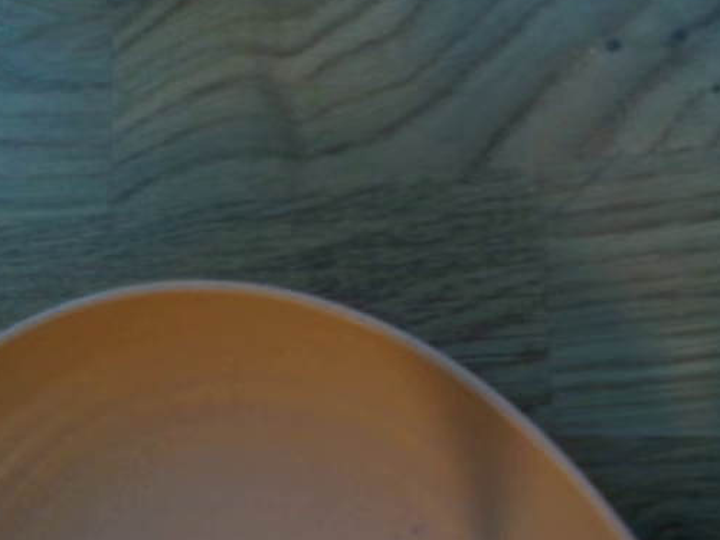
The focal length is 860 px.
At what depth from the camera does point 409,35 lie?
175 millimetres

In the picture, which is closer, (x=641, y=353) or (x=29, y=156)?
(x=641, y=353)

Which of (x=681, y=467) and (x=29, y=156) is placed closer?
(x=681, y=467)

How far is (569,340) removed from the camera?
157mm

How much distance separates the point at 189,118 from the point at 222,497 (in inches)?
3.23

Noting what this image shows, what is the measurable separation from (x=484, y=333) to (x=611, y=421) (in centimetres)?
2.8

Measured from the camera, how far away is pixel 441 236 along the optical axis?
0.552 feet

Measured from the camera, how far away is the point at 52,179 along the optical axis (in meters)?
0.21

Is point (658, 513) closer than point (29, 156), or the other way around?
point (658, 513)

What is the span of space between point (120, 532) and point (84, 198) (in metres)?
0.07

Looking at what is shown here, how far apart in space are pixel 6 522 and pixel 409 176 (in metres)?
0.11

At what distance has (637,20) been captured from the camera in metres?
0.16

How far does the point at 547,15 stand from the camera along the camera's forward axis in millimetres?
164

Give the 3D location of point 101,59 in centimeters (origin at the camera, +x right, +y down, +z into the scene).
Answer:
(-6.0, -4.9, 20.5)

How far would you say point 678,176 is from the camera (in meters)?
0.15

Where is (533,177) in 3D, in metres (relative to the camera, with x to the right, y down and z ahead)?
(0.033, -0.018, 0.163)

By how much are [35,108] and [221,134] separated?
0.05 metres

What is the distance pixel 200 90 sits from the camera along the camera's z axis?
0.19 metres

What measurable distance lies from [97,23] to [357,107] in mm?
72

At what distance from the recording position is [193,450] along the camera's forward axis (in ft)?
0.57

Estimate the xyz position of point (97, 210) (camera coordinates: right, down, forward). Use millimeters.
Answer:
(-60, -14, 200)
